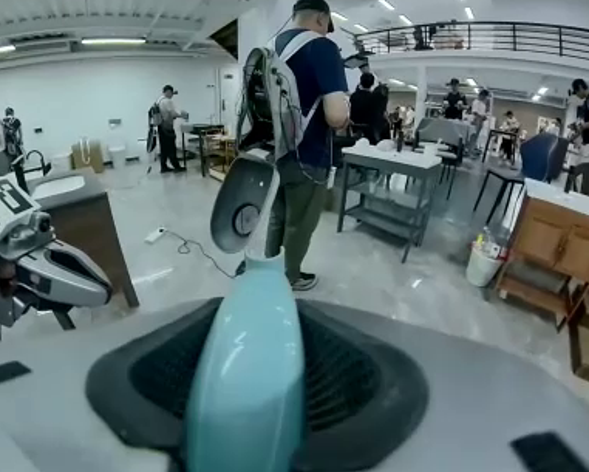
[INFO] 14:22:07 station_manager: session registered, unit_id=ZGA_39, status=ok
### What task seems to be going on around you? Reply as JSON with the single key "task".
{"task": "people standing and working at tables in a large indoor workspace; the exact task is unclear"}

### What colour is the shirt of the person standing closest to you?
Dark blue

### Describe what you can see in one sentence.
A wide-angle view shows a smooth teal part in the foreground and, beyond it, a large bright room with tables, stools, a wooden cabinet and several people.

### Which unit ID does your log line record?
The recorded unit ID is ZGA_39.

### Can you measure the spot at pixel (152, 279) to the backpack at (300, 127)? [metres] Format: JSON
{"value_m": 1.38}

